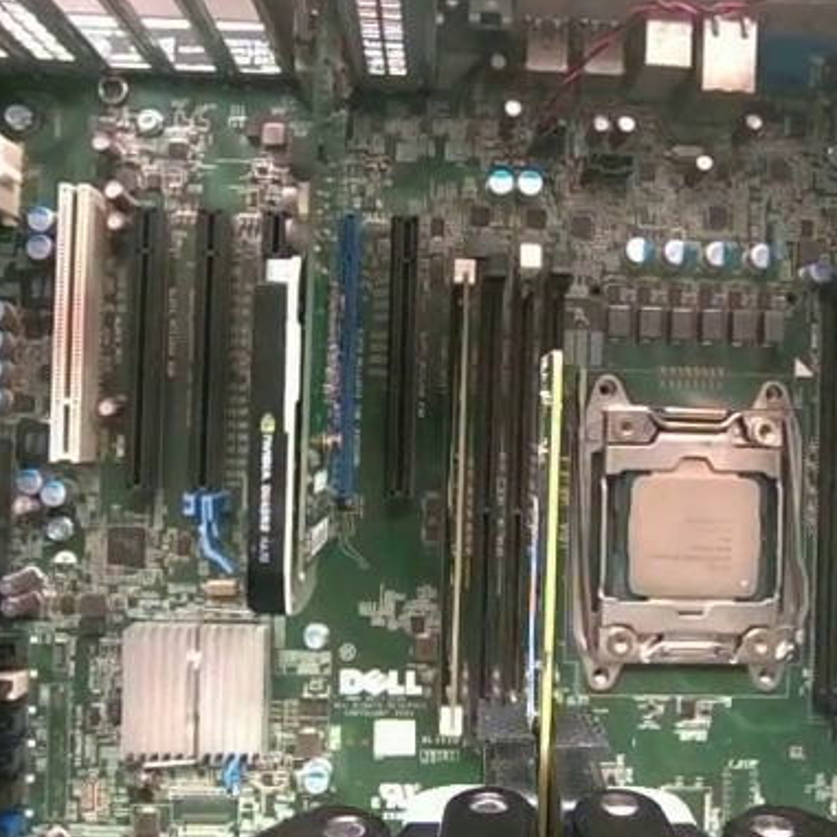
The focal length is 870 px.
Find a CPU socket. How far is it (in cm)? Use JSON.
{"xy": [688, 576], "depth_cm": 28.2}
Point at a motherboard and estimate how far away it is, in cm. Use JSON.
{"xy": [444, 411], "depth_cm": 28.4}
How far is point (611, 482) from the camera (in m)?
0.285
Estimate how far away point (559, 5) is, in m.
0.263
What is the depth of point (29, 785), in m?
0.276
